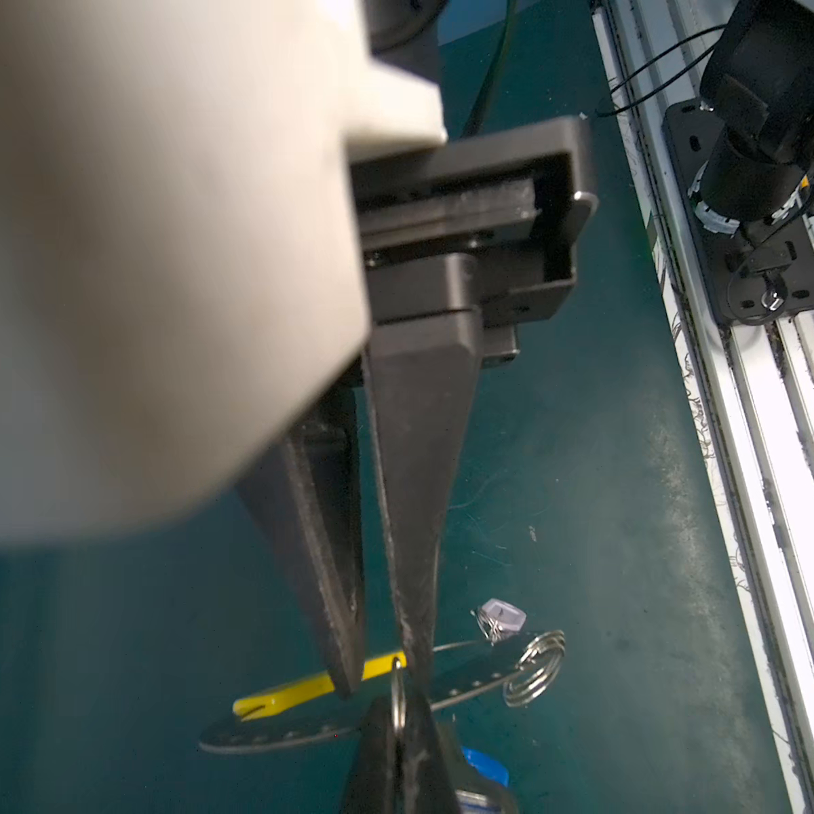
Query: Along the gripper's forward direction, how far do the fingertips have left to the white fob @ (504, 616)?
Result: 0.182 m.
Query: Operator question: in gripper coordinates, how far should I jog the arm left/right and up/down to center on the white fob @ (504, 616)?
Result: Right 0.081 m / down 0.171 m.
